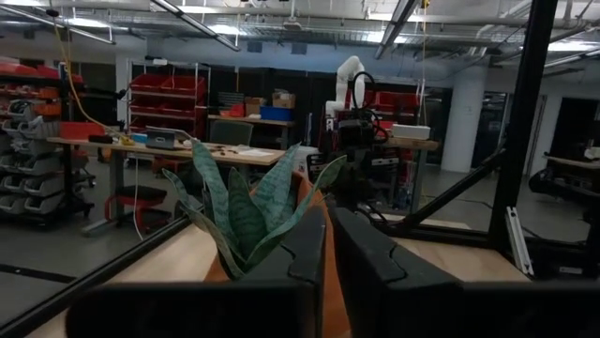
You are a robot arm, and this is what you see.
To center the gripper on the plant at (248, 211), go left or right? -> left
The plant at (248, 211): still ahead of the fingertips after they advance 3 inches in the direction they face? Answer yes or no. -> Yes
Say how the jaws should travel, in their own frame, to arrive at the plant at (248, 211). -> Left by 2.5 inches; down by 3.3 inches; forward by 6.7 inches
